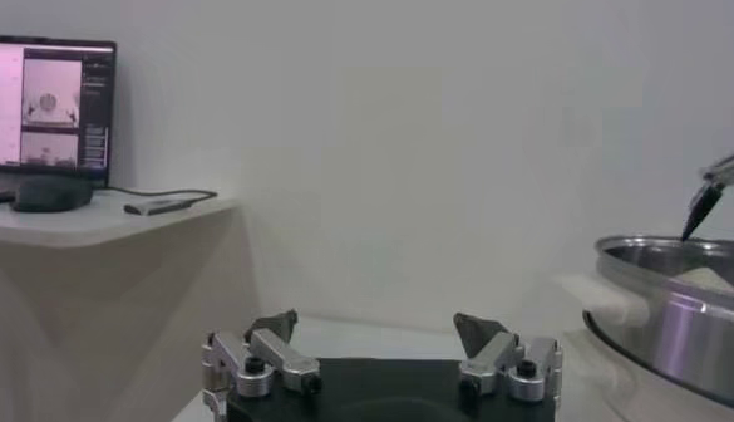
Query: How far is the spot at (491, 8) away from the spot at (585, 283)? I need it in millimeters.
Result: around 461 mm
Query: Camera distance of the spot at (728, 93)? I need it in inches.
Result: around 23.6 in
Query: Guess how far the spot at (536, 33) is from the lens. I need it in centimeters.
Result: around 62.6 cm
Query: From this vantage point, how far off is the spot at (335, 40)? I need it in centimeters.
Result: around 66.6 cm
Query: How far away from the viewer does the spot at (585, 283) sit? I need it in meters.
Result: around 0.354 m
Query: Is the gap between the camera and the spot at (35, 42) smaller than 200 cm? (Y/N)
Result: Y
